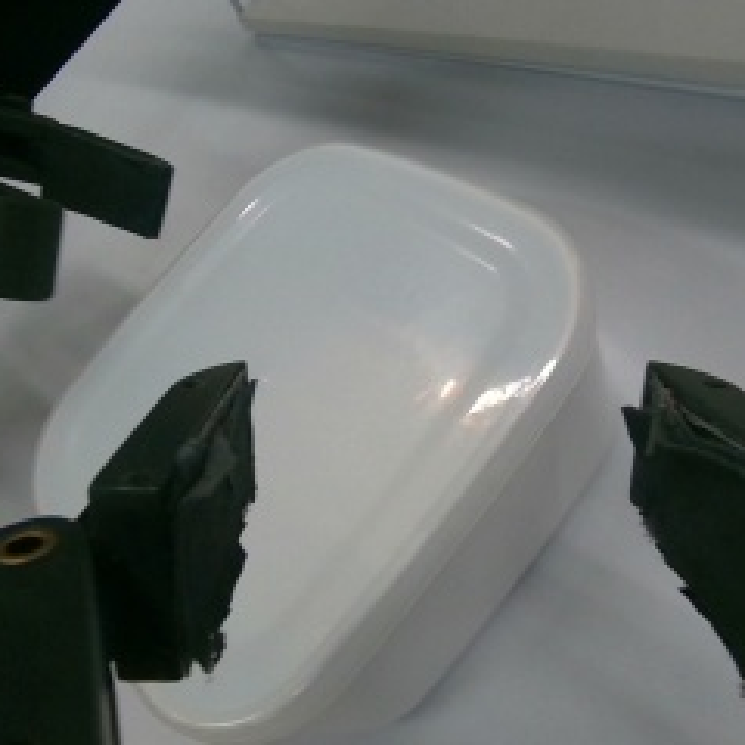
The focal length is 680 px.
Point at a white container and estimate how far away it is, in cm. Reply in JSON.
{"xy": [389, 290], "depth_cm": 14.9}
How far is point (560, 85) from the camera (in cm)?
24.5
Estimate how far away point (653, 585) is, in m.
0.16
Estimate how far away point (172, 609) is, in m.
0.07
